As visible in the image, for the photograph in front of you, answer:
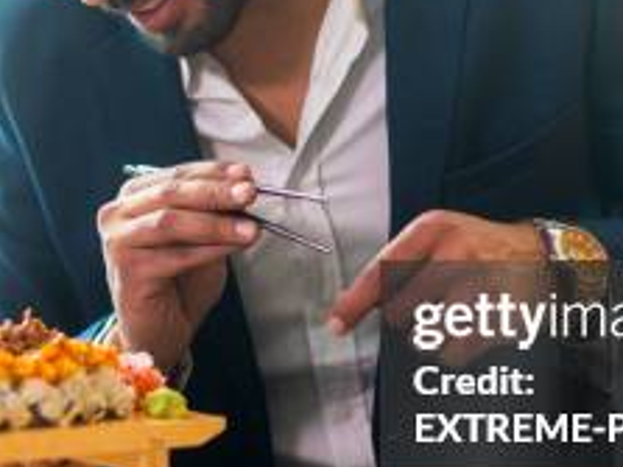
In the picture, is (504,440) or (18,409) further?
(504,440)

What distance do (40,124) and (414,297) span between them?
0.55m

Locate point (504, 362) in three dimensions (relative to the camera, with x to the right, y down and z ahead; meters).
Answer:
(0.22, 0.14, 2.06)

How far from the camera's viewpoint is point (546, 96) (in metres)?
2.04

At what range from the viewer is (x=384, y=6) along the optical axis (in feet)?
6.67

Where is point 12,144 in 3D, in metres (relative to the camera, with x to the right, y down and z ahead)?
(-0.35, -0.10, 2.09)

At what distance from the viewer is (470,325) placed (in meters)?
1.79

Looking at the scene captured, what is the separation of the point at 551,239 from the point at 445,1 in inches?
14.5

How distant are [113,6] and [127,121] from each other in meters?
0.18

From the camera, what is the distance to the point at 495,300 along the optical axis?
5.87 ft

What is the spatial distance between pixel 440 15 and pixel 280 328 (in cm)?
39

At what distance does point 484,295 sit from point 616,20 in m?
0.46

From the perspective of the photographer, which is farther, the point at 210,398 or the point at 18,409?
the point at 210,398

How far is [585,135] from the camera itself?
2.07 metres

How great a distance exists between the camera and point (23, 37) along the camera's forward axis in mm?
2094

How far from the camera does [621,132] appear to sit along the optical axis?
2.05 meters

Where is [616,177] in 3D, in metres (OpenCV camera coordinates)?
(0.35, -0.06, 2.10)

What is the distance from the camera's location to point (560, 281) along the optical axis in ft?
5.96

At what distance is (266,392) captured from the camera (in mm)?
1979

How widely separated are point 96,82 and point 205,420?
1.99ft
